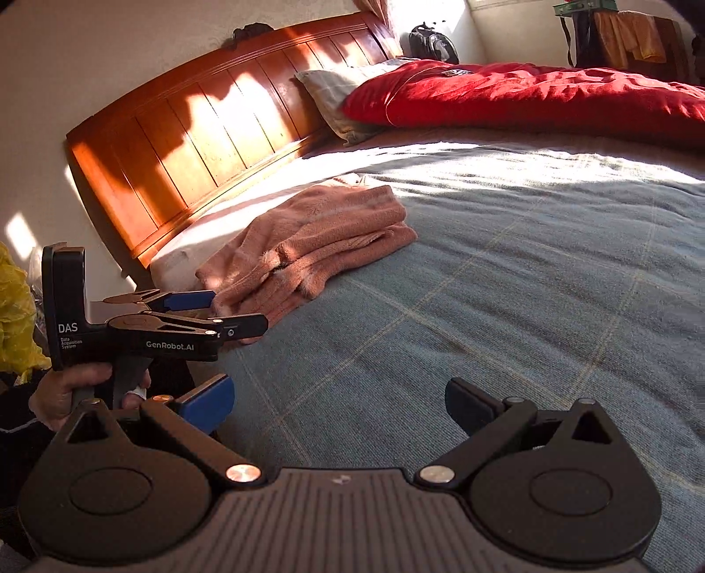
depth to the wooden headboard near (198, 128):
955 mm
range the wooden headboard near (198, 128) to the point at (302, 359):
1042 mm
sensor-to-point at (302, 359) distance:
305 mm
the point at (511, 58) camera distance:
1675 mm
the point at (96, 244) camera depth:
939 mm
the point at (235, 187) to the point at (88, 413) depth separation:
1011 mm
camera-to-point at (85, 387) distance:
193 mm
